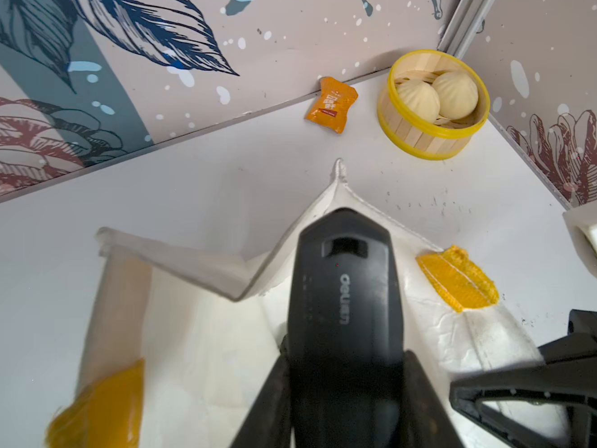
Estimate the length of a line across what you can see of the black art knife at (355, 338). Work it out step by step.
Physical size ≈ 3.1 cm
Edges: (287, 338), (402, 338)
Size in the image = 402 - 287 = 115 px
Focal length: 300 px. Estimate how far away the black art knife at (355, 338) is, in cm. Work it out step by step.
Distance from the camera = focal length * physical size / size in the image = 300 * 3.1 / 115 = 8.1 cm
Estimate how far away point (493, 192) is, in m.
0.476
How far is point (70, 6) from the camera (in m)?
0.294
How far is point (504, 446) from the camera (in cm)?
15.7
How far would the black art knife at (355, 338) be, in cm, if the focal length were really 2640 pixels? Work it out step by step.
Distance from the camera = focal length * physical size / size in the image = 2640 * 3.1 / 115 = 71.2 cm
